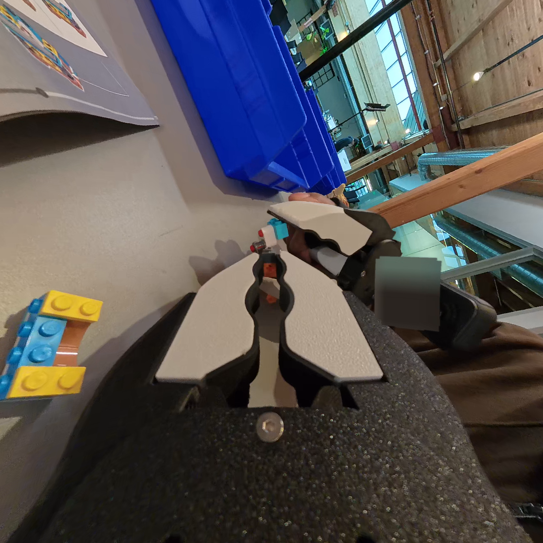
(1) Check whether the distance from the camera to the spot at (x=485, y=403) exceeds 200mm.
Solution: yes
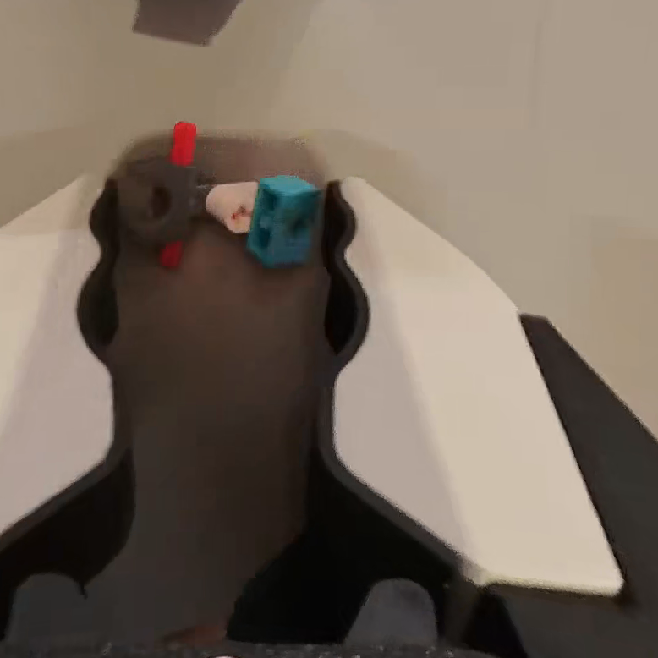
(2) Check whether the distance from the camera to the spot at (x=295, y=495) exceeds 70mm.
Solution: yes
